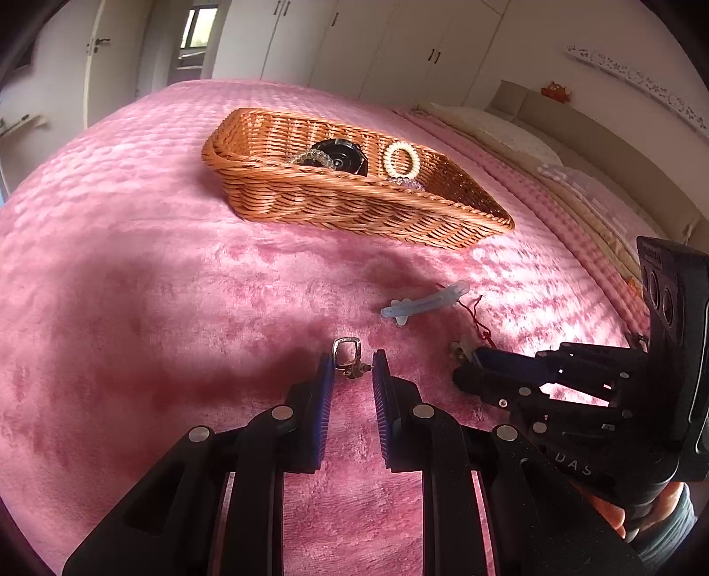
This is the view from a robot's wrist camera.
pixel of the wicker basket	(354, 208)
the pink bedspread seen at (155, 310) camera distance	0.119m
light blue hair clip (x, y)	(422, 301)
